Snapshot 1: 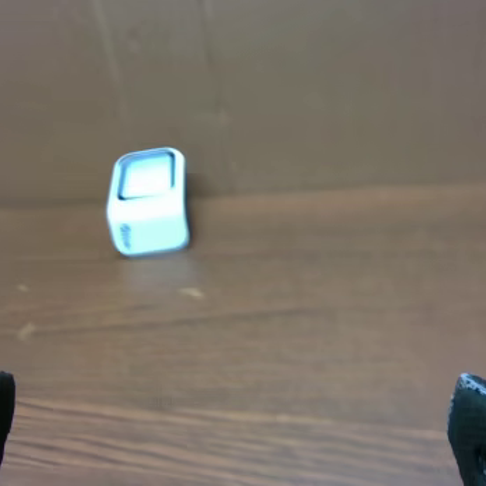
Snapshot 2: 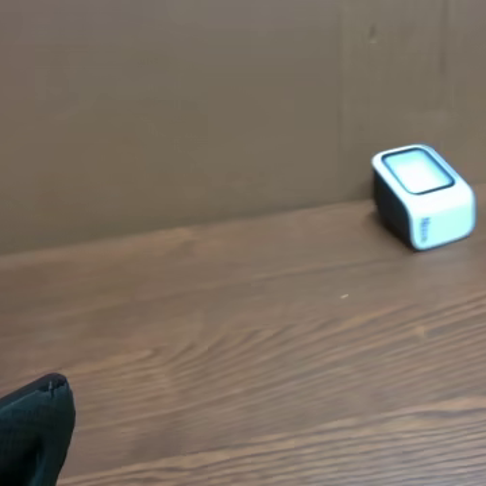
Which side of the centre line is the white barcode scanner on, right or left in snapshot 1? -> left
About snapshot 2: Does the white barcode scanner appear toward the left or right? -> right
